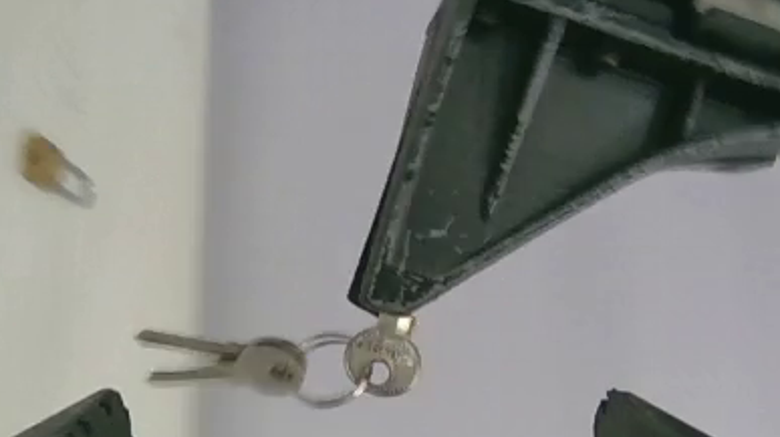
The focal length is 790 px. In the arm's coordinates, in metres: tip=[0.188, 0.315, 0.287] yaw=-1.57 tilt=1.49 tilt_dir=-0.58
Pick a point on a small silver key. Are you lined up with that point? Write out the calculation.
Small silver key: at (373, 351)
Spot straight below the gripper: left of the image
Gap right in the image ~ 0.046 m
Gap up in the image ~ 0.013 m
Image right, in the arm's axes = (cos(yaw), sin(yaw)) = (cos(-1.57), sin(-1.57)) = (0.001, -1.000)
Image up, in the arm's axes = (-sin(yaw), cos(yaw)) = (1.000, 0.001)
Move = gap right * image right + gap up * image up = 0.046 * (0.001, -1.000) + 0.013 * (1.000, 0.001) = (0.013, -0.046) m
Target = tip + move = (0.188, 0.315) + (0.013, -0.046) = (0.201, 0.269) m
Distance to move = sqrt(0.013**2 + (-0.046)**2) = 0.048 m
Lined up (within 0.02 m)? 0.048 >= 0.02, so no
